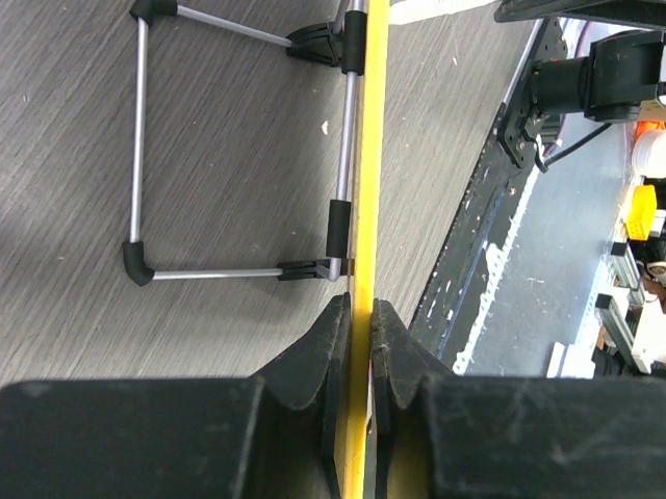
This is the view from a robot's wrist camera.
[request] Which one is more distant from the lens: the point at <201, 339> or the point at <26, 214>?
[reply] Looks like the point at <201, 339>.
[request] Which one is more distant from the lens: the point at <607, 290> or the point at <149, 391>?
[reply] Looks like the point at <607, 290>.
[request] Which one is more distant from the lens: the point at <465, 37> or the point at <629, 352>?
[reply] Looks like the point at <629, 352>.
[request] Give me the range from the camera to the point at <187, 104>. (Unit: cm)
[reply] The point at <187, 104> sits about 27.0 cm away.
